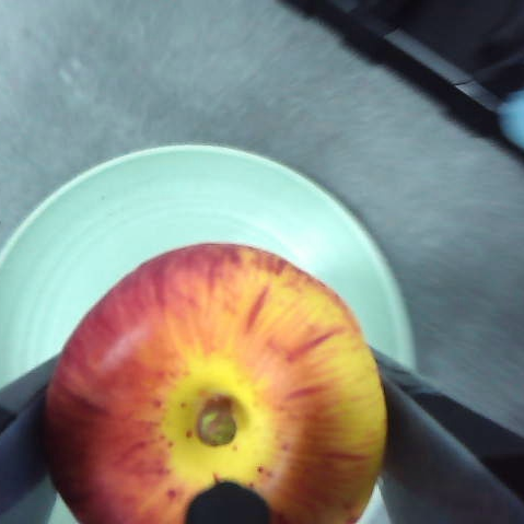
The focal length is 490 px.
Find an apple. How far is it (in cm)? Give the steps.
Pixel: (219, 368)
Edges: (49, 383), (380, 383)
Size in the image = 380 - 49 = 331 px
Actual size ~ 6.4 cm
Depth = focal length * actual size / size in the image = 490 * 6.4 / 331 = 9.5 cm
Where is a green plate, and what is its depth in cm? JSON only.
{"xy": [151, 201], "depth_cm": 26.6}
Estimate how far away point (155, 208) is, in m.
0.265
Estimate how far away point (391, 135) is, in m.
0.263
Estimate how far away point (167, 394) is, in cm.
8.6
